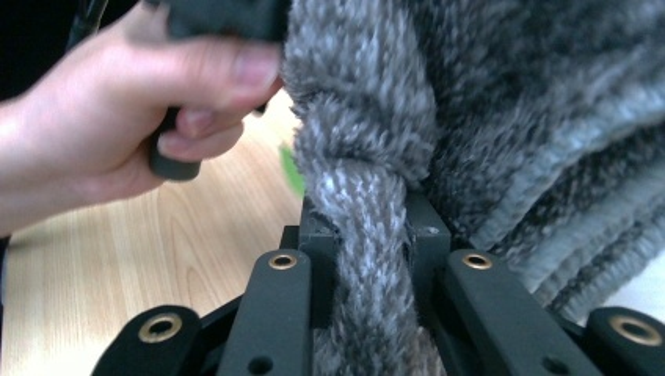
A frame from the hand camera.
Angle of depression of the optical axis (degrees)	53
